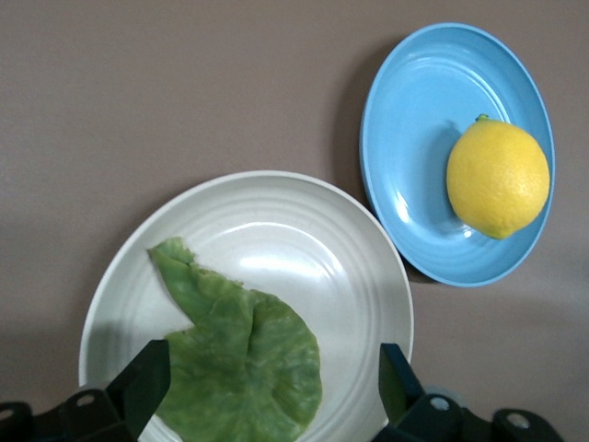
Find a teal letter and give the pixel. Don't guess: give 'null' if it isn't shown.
null

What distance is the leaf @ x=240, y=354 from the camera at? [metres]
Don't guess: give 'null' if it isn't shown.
I'd say 0.200 m.

